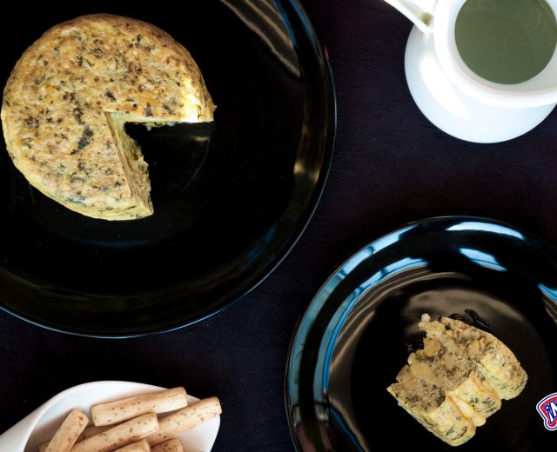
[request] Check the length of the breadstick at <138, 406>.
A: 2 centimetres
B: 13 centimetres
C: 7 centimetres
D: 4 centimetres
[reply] C
